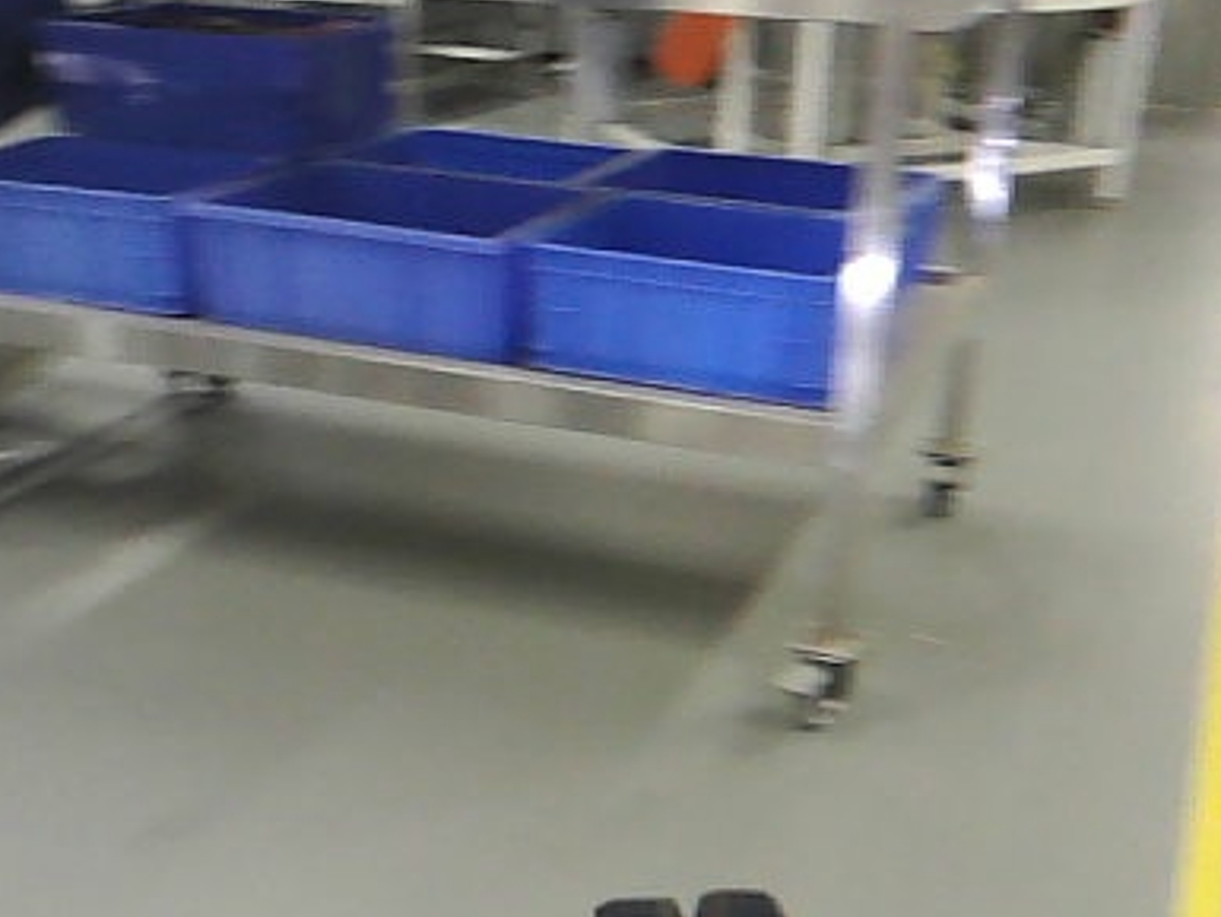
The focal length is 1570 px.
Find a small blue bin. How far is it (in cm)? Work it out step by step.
Position in the image: (474, 153)
Endpoints: (377, 143), (607, 167)
Size in pixels = sqrt((607 - 377)**2 + (167 - 143)**2) = 231 px
True size ~ 38.0 cm
Depth = focal length * true size / size in pixels = 1570 * 38.0 / 231 = 258.3 cm
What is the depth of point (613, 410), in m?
1.95
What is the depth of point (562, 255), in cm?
197.8
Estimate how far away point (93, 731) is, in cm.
195.6
